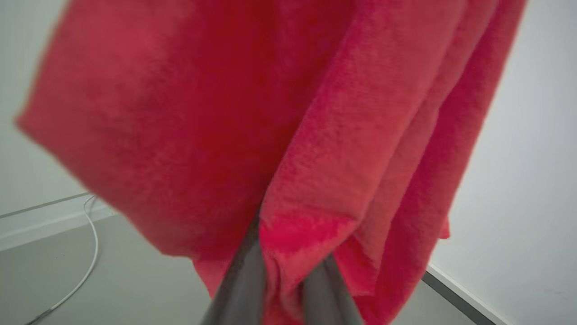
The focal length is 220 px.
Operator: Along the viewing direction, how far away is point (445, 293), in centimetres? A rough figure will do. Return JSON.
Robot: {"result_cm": 60}
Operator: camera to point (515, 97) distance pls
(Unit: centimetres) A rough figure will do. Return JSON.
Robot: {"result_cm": 40}
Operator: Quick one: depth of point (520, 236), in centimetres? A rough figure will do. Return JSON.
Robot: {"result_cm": 45}
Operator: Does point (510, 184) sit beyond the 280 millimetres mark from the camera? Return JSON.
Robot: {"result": true}
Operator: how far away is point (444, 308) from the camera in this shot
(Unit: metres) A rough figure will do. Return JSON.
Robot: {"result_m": 0.56}
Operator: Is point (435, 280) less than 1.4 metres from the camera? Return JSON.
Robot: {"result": true}
